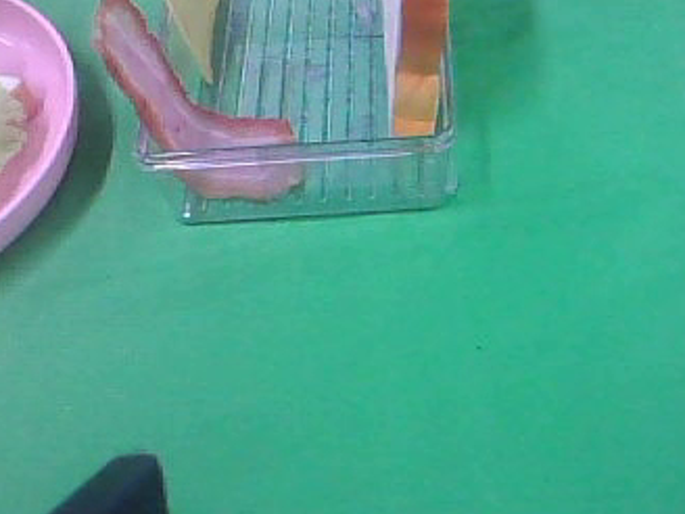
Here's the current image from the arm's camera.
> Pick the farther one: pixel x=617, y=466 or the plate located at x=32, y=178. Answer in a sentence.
Depth comparison of pixel x=617, y=466 and the plate located at x=32, y=178: the farther is the plate located at x=32, y=178.
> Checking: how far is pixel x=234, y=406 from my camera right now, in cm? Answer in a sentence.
Measured from the camera, pixel x=234, y=406 is 41.1cm away.
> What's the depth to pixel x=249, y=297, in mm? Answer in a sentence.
From the lens, pixel x=249, y=297 is about 443mm away.
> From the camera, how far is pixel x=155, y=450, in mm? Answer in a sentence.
Pixel x=155, y=450 is at a depth of 403mm.
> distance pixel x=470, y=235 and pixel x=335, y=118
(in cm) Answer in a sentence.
A straight line from pixel x=470, y=235 to pixel x=335, y=118 would be 9.8cm long.
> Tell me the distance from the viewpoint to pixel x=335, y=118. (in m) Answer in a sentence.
Pixel x=335, y=118 is at a depth of 0.502m.
